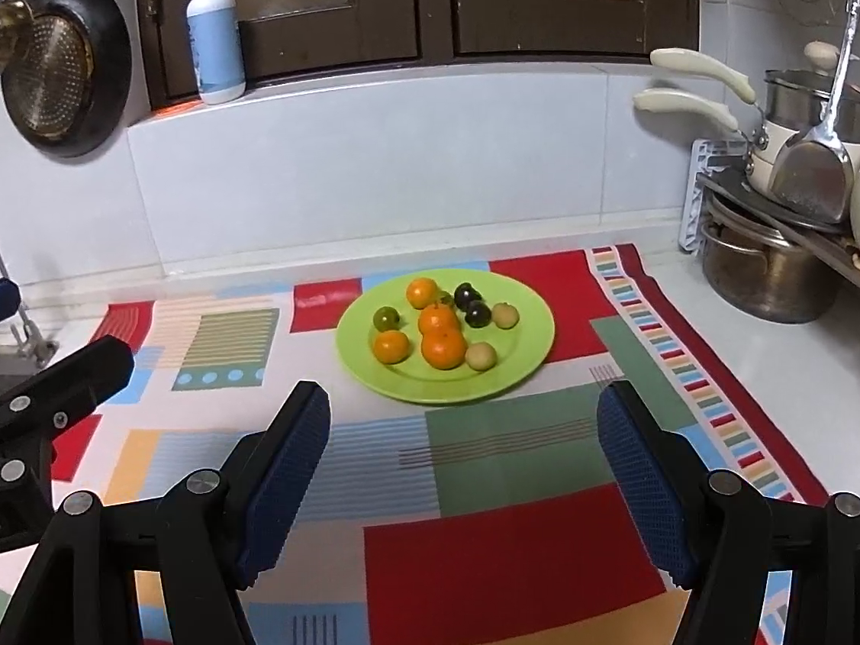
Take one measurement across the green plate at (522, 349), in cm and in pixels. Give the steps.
True span ≈ 21.2 cm
Edge pixels: (337, 347), (554, 325)
Span in the image = √((554 - 337)² + (347 - 325)²) = 218 px
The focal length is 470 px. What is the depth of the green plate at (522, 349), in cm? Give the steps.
Depth = focal length · true span / span in the image = 470 · 21.2 / 218 = 45.7 cm
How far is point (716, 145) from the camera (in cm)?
52.3
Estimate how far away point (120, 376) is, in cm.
11.6
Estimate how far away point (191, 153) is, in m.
0.468
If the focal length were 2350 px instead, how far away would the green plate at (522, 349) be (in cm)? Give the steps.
Depth = focal length · true span / span in the image = 2350 · 21.2 / 218 = 228.5 cm
